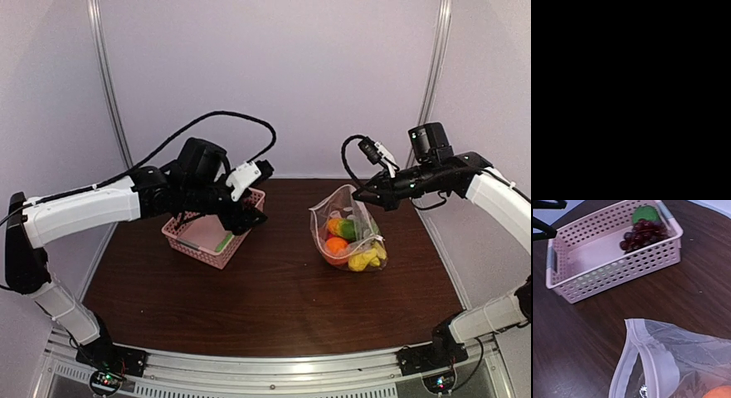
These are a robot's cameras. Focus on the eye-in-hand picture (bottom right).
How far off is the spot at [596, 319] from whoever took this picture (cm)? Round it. 44 cm
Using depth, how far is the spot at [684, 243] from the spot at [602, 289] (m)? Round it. 0.22 m
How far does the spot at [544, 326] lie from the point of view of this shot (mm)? 470 mm
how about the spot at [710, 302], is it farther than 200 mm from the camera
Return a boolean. true
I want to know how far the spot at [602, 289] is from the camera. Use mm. 465 mm
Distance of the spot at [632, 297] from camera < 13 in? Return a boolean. false
